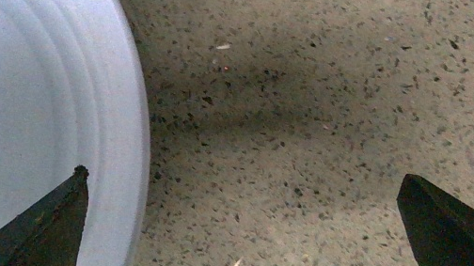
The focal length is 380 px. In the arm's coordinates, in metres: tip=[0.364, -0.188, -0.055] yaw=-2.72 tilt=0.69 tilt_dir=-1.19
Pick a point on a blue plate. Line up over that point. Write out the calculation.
Blue plate: at (2, 87)
Spot straight below the gripper: (225, 179)
Error right in the picture ≈ -0.081 m
Error up in the picture ≈ 0.031 m
Picture right, in the arm's axes = (cos(yaw), sin(yaw)) = (cos(-2.72), sin(-2.72)) = (-0.912, -0.409)
Picture up, in the arm's axes = (-sin(yaw), cos(yaw)) = (0.409, -0.912)
Move = error right * picture right + error up * picture up = -0.081 * (-0.912, -0.409) + 0.031 * (0.409, -0.912) = (0.087, 0.005) m
New position = tip + move = (0.364, -0.188) + (0.087, 0.005) = (0.451, -0.183) m
Distance to move = sqrt(0.087^2 + 0.005^2) = 0.087 m
Lined up to begin with (within 0.02 m)? 0.087 >= 0.02, so no
